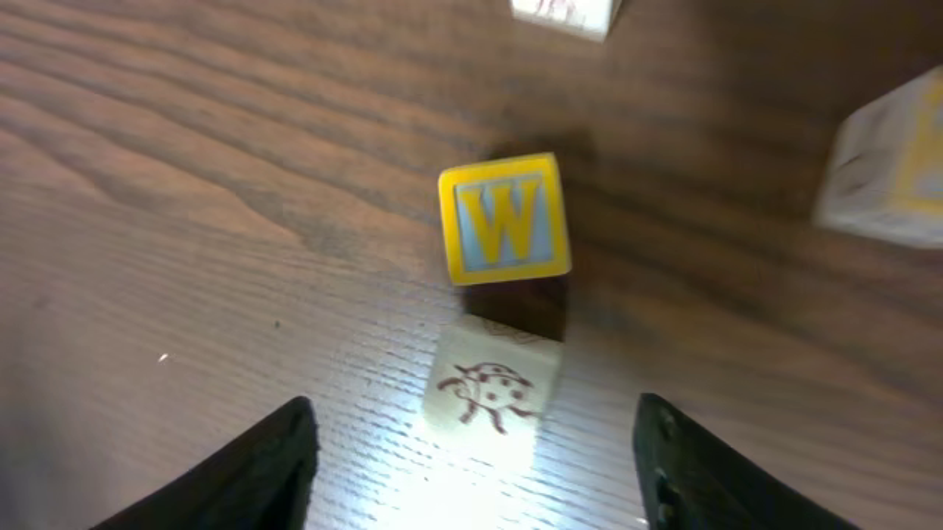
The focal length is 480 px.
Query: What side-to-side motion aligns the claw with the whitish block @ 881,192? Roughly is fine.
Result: 4 inches right
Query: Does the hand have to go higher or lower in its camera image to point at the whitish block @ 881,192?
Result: up
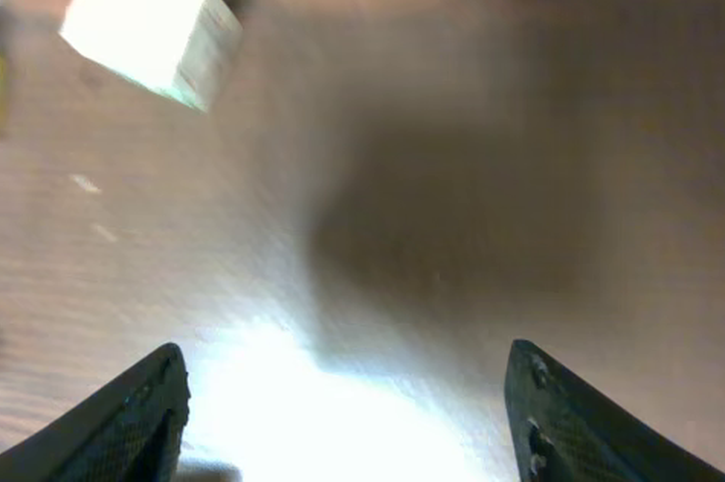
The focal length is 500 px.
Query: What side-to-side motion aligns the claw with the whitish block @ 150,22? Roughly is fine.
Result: 2 inches left
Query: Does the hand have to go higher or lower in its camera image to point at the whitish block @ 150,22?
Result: up
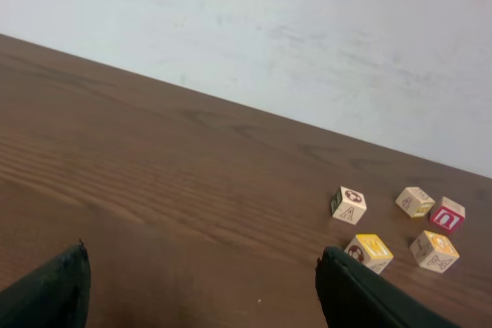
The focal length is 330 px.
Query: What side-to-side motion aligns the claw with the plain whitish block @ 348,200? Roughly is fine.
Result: 7 inches right
